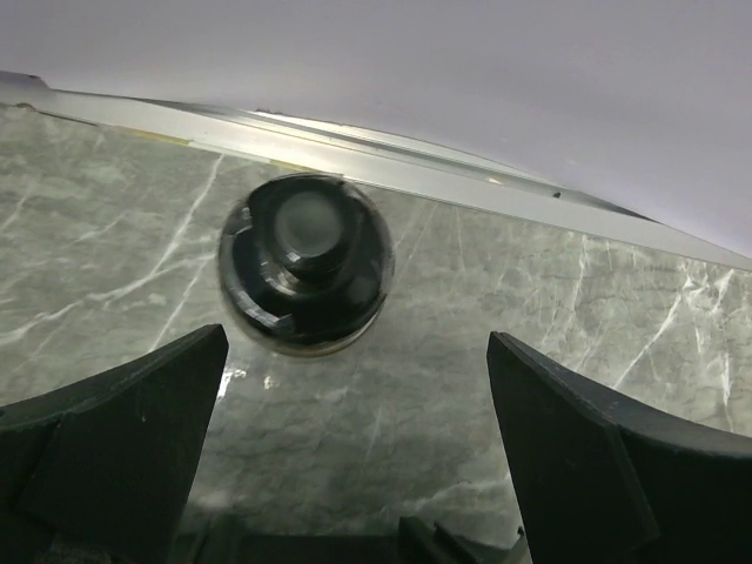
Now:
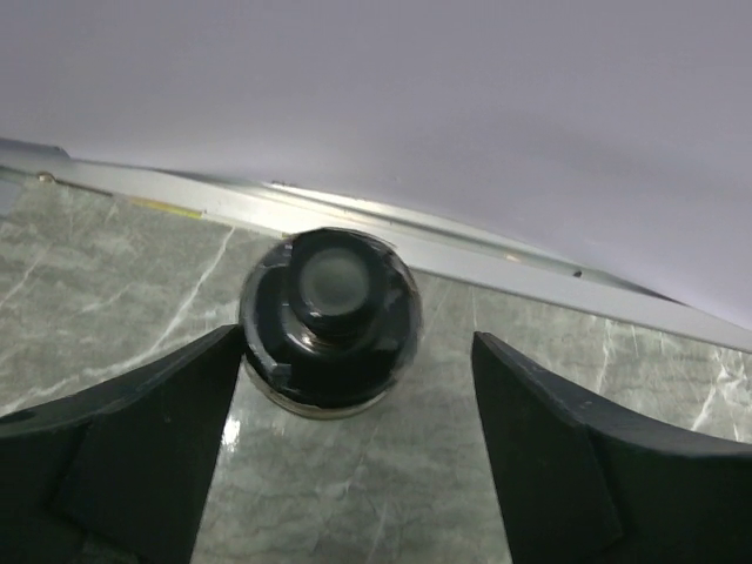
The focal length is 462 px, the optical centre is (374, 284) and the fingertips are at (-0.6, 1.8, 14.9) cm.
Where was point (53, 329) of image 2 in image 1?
[53, 257]
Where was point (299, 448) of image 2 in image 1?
[298, 361]
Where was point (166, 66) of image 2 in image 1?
out of view
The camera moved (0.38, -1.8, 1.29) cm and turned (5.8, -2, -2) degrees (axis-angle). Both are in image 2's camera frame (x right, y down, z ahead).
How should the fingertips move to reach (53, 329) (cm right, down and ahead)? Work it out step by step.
Same point in image 1: (53, 257)
Lens distortion: small
Corrected for the turn = (53, 257) rotated by (-5.8, 2, 2) degrees = (77, 293)
Parallax in y = 293 - 329 = -36 px
Pixels from centre = 293 - 284 = 9 px
Depth = (focal length * move down - pixels from centre * move ahead) / parallax = (462 * (-1.8) - 9 * 1.29) / (-36) = (-831.6 - 11.61) / (-36) = -843.21 / (-36) = 23.4 cm
Right of the camera ~ -16.5 cm
Down from the camera ~ 2.3 cm
From the fingertips = (right, down, depth) - fingertips = (-16.5, 2.3, 23.4) - (-0.6, 1.8, 14.9) = (-15.9, 0.5, 8.5) cm
Between the fingers? no
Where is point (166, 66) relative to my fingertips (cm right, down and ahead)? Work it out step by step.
Same point in image 1: out of view, so can't triangulate
Depth ~ 19.2 cm
Right of the camera ~ -8.8 cm
Down from the camera ~ -9.2 cm
From the fingertips = (right, down, depth) - fingertips = (-8.8, -9.2, 19.2) - (-0.6, 1.8, 14.9) = (-8.2, -11.0, 4.3) cm
Between the fingers? no
